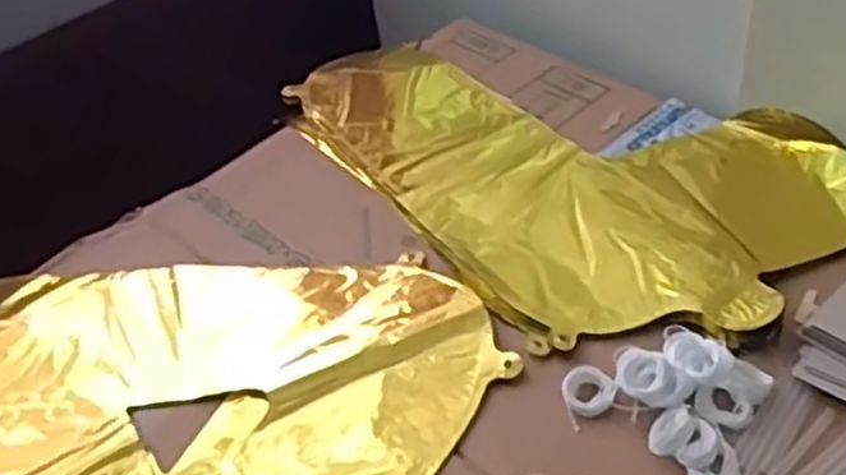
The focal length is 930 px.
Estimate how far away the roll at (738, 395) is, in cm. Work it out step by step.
Edges: (751, 363), (712, 424)
Real size: about 3.7 cm
Size in pixels = sqrt((751 - 712)^2 + (424 - 363)^2) = 72 px
Depth = focal length * real size / size in pixels = 930 * 3.7 / 72 = 47.8 cm
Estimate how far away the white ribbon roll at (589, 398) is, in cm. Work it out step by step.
Edges: (567, 410), (615, 381)
Real size: about 2.9 cm
Size in pixels = sqrt((615 - 567)^2 + (410 - 381)^2) = 56 px
Depth = focal length * real size / size in pixels = 930 * 2.9 / 56 = 48.2 cm
